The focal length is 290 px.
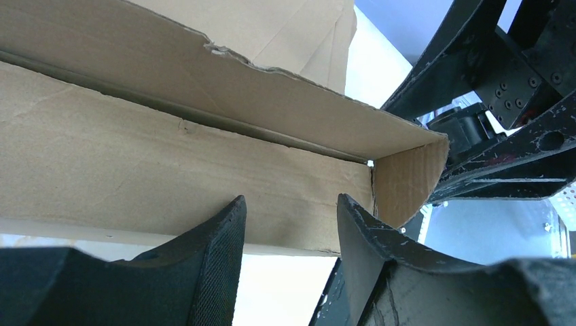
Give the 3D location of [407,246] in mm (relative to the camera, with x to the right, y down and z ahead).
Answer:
(32, 23, 82)

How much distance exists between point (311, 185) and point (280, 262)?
0.202 meters

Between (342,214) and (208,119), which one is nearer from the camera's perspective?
(342,214)

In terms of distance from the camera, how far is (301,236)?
6.50 inches

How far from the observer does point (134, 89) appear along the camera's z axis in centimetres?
12.9

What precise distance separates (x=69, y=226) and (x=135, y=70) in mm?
66

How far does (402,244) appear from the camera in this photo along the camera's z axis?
84 mm

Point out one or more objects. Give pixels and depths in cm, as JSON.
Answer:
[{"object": "box", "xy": [170, 157], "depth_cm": 13.6}]

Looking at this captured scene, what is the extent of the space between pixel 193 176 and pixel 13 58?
8.0 centimetres

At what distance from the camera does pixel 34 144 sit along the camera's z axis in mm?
111

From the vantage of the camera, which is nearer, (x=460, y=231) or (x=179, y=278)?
(x=179, y=278)

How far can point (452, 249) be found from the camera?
1.652 ft

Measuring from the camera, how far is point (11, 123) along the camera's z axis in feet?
0.357

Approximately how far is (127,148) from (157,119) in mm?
19

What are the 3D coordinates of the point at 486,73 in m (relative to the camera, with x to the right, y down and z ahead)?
(0.123, -0.056, 0.184)

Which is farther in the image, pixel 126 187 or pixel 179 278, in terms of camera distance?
pixel 126 187

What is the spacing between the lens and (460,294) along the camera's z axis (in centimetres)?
4.4

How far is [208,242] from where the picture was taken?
0.086 metres
